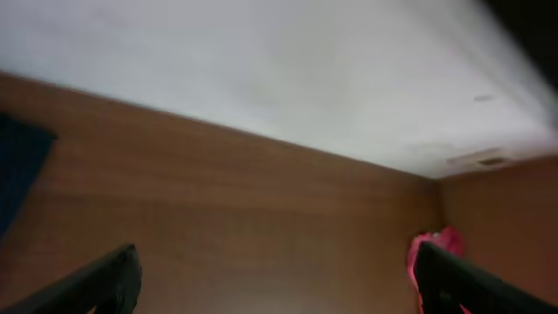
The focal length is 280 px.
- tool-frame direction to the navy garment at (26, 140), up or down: down
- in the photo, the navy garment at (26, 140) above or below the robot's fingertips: above
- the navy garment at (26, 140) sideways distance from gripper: left: 11.8 inches
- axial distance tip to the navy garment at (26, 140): 9.2 inches
